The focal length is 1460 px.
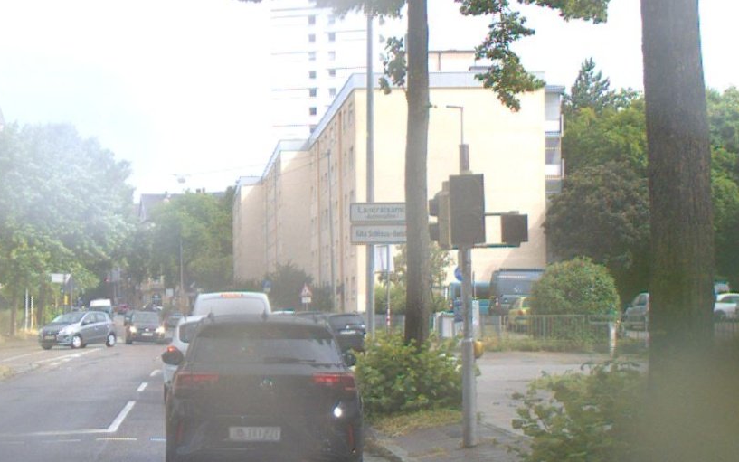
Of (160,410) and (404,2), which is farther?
(404,2)

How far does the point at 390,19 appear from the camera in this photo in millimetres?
19994

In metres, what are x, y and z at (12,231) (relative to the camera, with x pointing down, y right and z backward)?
(0.02, -18.45, -74.42)

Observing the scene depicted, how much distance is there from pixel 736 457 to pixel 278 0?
51.4 feet

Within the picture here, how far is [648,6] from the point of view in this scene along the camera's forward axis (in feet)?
31.7

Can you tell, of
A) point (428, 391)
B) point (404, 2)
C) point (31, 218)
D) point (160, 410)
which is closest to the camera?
point (160, 410)

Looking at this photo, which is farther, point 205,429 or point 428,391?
point 428,391

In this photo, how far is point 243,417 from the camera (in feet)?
40.2

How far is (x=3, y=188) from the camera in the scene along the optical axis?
73377 mm

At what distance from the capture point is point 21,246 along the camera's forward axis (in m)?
73.1

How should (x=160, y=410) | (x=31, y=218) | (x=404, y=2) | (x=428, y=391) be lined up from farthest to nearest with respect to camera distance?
(x=31, y=218) → (x=404, y=2) → (x=428, y=391) → (x=160, y=410)

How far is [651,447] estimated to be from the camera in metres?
8.95

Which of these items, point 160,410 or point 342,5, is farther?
point 342,5

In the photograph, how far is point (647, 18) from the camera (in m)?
9.67

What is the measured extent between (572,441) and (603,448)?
25 cm

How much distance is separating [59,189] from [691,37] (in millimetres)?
66294

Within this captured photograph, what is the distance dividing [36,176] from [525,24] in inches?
2214

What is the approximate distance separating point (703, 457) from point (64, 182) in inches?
2629

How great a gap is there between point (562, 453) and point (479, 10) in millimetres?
13814

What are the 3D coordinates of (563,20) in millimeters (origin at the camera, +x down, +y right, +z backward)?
(-3109, 2996, -23268)

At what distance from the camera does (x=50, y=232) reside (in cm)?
7396

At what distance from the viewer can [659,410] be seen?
9126 millimetres

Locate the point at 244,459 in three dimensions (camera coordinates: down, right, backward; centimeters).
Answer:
(184, -105, -1222)
